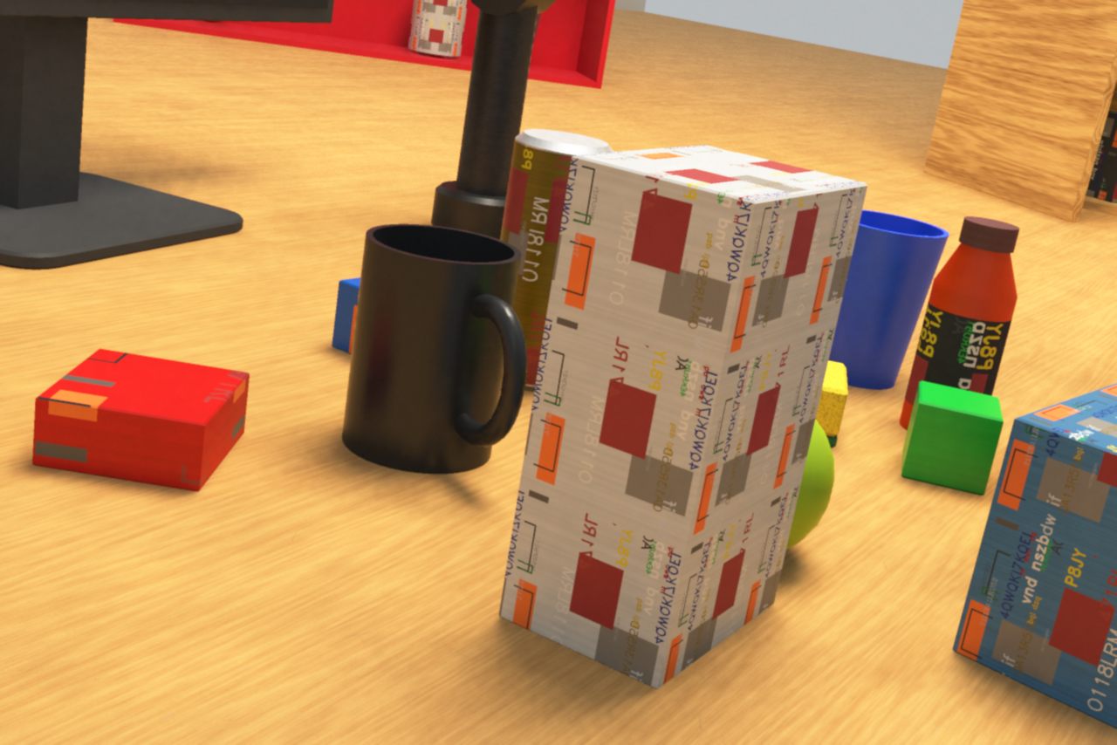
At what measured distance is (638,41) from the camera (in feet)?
12.329

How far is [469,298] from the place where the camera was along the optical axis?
23.47 inches

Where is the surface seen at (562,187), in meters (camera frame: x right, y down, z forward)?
(0.002, -0.095, 0.714)

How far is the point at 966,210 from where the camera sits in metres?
1.666

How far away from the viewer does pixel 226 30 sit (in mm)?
2227

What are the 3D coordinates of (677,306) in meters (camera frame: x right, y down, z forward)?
(0.037, -0.021, 0.439)

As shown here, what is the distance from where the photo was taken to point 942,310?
0.765 m

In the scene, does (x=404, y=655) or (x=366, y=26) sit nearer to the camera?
(x=404, y=655)

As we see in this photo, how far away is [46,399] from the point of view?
21.73 inches

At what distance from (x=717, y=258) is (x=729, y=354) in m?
0.031

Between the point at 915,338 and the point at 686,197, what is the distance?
2.024 feet

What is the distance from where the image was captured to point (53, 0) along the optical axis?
0.881 meters

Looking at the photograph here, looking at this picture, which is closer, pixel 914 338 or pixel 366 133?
pixel 914 338

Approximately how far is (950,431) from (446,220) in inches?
19.56

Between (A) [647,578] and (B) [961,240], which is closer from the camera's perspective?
(A) [647,578]

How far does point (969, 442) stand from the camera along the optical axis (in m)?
0.698

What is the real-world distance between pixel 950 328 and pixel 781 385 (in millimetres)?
314
